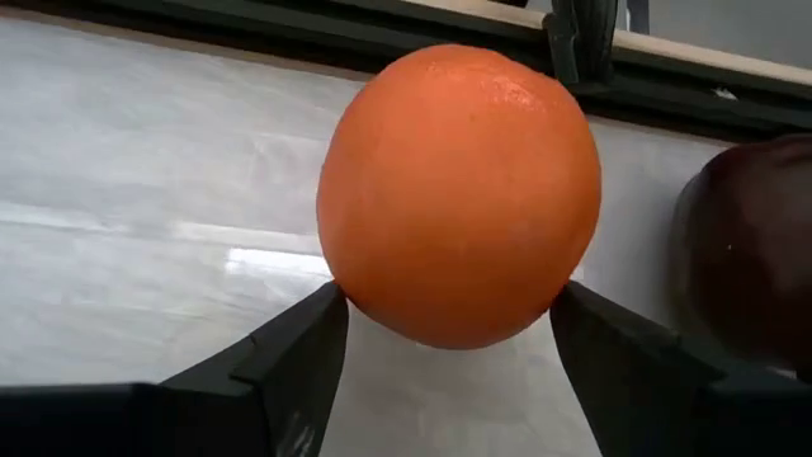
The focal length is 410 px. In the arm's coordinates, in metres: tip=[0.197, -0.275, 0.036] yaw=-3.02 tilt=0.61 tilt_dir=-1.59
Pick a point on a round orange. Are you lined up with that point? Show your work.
Round orange: at (459, 192)
Spot straight below the gripper: (450, 300)
Offset right in the picture ≈ -0.005 m (measured parallel to the ground, though from here the point appears right of the landing spot)
Offset up in the picture ≈ 0.018 m
Picture right, in the arm's axes = (cos(yaw), sin(yaw)) = (cos(-3.02), sin(-3.02)) = (-0.993, -0.121)
Picture up, in the arm's axes = (-sin(yaw), cos(yaw)) = (0.121, -0.993)
Move = offset right × picture right + offset up × picture up = -0.005 × (-0.993, -0.121) + 0.018 × (0.121, -0.993) = (0.007, -0.017) m
New position = tip + move = (0.197, -0.275) + (0.007, -0.017) = (0.204, -0.292) m
Distance to move = √(0.007² + (-0.017)²) = 0.018 m
Lined up (within 0.02 m)? 0.018 < 0.02, so yes
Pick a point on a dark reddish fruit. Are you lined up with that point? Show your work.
Dark reddish fruit: at (749, 254)
Spot straight below the gripper: (450, 300)
Offset right in the picture ≈ 0.091 m
Offset up in the picture ≈ 0.015 m
Picture right, in the arm's axes = (cos(yaw), sin(yaw)) = (cos(-3.02), sin(-3.02)) = (-0.993, -0.121)
Picture up, in the arm's axes = (-sin(yaw), cos(yaw)) = (0.121, -0.993)
Move = offset right × picture right + offset up × picture up = 0.091 × (-0.993, -0.121) + 0.015 × (0.121, -0.993) = (-0.089, -0.026) m
New position = tip + move = (0.197, -0.275) + (-0.089, -0.026) = (0.108, -0.301) m
Distance to move = √((-0.089)² + (-0.026)²) = 0.093 m
Lined up (within 0.02 m)? 0.093 ≥ 0.02, so no
